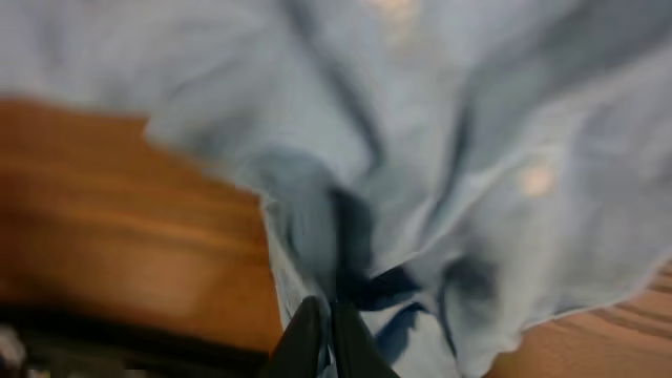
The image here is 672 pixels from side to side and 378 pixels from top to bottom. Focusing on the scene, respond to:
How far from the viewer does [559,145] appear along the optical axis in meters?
0.13

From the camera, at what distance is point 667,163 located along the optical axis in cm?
12.9

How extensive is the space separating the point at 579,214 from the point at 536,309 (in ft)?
0.18

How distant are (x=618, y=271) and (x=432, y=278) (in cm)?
8.5

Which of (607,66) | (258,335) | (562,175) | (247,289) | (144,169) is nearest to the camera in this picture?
(607,66)

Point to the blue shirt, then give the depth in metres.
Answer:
(474, 158), 0.137 metres

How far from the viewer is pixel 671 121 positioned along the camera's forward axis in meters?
0.12

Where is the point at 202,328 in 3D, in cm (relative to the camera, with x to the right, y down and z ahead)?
(-9.0, 9.6, 23.2)

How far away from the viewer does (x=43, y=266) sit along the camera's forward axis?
217 mm

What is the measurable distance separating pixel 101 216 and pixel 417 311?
0.583ft

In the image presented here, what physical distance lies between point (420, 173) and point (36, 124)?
0.584 ft

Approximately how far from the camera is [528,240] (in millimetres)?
152

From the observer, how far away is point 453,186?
14.3cm

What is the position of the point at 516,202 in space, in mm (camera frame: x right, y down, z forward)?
(79, 6, 146)

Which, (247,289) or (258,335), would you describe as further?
(258,335)

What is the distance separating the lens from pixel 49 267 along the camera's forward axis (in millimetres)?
217

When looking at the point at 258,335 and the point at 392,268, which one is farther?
the point at 258,335

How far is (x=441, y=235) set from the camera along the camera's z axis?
15.5 cm
